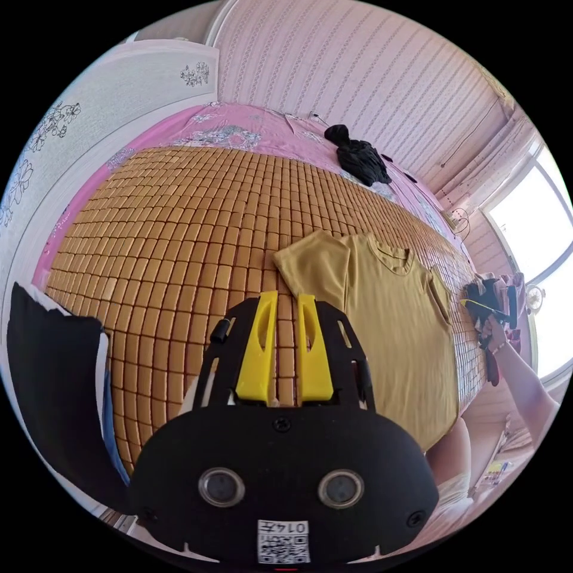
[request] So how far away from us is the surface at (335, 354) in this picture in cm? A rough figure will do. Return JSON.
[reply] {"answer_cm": 8}
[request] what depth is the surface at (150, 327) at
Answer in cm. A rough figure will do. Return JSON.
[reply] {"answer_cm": 18}
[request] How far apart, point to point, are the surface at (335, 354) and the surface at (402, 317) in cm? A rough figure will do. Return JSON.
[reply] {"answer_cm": 33}
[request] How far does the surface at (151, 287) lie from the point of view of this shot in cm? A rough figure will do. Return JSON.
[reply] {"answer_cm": 20}
